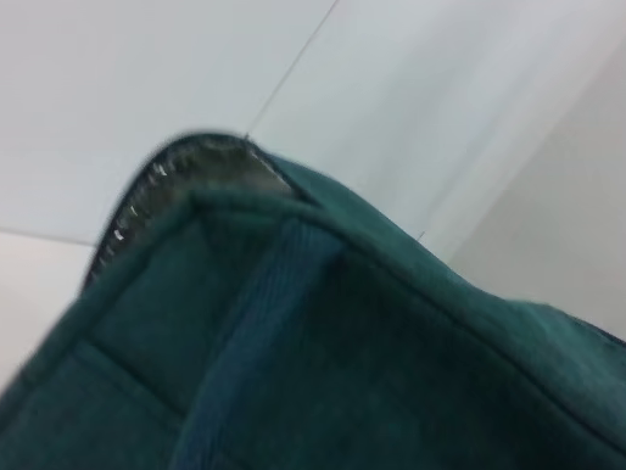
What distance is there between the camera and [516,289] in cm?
169.5

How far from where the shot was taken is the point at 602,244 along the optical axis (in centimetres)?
164.1

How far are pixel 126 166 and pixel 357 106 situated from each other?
0.328 metres

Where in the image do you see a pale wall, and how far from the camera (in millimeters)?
(104, 67), 510 millimeters

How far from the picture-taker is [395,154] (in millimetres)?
1015

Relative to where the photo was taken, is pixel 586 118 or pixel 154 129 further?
pixel 586 118

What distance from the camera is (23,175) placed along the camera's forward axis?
512mm

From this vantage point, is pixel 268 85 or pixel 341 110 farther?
pixel 341 110

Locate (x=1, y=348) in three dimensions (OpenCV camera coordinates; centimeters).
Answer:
(-16.8, 6.2, 40.1)

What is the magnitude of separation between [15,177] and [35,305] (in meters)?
0.095

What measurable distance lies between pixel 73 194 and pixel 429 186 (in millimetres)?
771

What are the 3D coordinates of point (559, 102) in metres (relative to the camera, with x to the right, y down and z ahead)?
(0.504, -0.270, 1.543)

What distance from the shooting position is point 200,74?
1.946 ft

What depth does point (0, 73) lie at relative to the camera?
0.448 m

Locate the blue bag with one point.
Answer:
(383, 408)

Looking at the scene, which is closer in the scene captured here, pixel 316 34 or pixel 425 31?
pixel 316 34

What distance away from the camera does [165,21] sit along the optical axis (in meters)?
0.528

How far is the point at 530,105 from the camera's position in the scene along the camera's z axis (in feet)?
4.535

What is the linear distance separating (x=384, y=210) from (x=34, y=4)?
746mm
